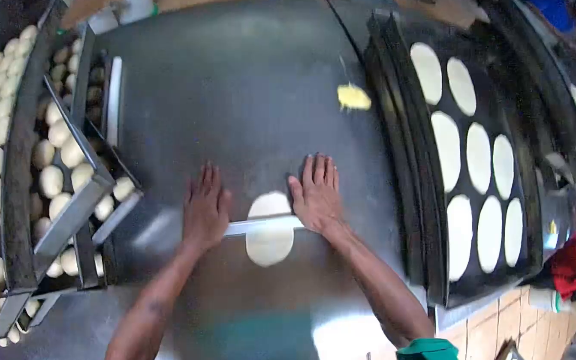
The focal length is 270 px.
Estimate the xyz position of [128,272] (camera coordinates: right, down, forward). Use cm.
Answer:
(-33.0, 18.3, 44.9)

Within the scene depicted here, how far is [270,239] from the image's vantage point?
47.3cm

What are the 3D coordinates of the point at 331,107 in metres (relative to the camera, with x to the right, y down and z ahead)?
(0.099, -0.166, 0.579)

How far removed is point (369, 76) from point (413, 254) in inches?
16.67

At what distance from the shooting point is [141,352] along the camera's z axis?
244mm

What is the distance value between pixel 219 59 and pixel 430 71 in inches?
19.86

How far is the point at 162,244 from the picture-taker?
0.481 m

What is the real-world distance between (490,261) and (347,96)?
1.647ft

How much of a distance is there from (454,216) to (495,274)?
217mm

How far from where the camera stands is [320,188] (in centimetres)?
48.3

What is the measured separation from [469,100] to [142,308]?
0.784 metres

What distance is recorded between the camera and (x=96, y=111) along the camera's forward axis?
18.22 inches

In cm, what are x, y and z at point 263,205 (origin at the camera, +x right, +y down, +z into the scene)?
(-4.6, 4.8, 49.7)

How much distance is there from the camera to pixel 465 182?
469 millimetres

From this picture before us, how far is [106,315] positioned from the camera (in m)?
0.404

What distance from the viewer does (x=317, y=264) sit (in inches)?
18.85

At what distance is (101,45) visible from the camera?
1.982 ft
